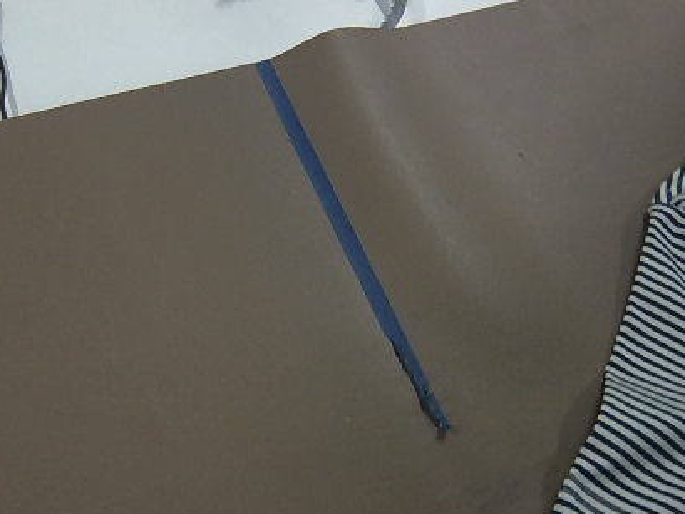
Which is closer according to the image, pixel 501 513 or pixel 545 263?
pixel 501 513

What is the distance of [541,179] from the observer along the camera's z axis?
39.3 cm

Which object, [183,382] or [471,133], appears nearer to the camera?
[183,382]

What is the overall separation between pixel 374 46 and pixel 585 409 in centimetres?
21.7

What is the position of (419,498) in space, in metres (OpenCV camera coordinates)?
(0.030, 0.094, 0.300)

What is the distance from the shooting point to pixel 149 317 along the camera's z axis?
0.324m

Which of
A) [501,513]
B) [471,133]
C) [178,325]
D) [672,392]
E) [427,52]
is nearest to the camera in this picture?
[501,513]

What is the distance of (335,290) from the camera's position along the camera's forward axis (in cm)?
34.5

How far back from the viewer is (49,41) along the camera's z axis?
21.06 inches

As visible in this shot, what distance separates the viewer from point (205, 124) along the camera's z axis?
1.266 feet

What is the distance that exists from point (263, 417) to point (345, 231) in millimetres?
100

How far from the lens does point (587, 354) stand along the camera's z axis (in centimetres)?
34.8

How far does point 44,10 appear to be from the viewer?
550 millimetres

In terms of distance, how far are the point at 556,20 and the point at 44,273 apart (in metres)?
0.314

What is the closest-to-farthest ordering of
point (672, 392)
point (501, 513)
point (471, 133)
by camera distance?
1. point (501, 513)
2. point (672, 392)
3. point (471, 133)

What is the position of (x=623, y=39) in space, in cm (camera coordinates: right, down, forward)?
(15.8, -12.2, 45.6)

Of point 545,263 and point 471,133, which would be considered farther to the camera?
point 471,133

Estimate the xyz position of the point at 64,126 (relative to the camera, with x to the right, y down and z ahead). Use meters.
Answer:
(-0.133, -0.063, 0.373)

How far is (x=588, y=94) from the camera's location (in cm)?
42.8

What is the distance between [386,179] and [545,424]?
13.5 centimetres

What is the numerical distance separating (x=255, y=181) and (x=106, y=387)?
12.2 centimetres

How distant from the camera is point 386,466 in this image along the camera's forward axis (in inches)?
11.99

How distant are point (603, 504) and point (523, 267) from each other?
0.110m
